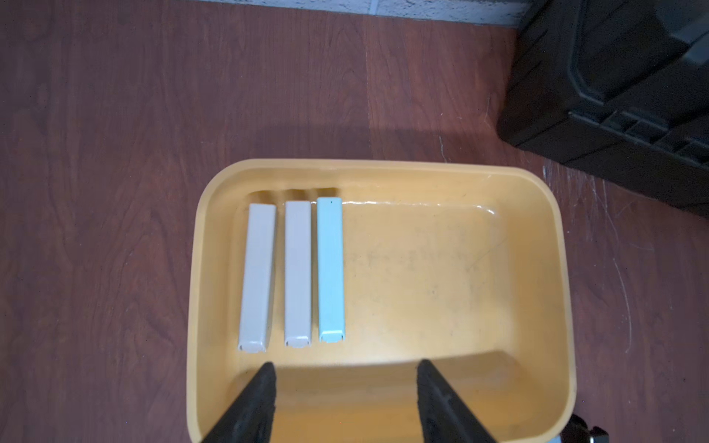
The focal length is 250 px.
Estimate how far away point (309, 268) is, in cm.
25.7
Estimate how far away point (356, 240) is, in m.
0.30
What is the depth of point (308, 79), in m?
0.32
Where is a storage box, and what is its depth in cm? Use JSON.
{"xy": [552, 268], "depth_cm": 25.7}
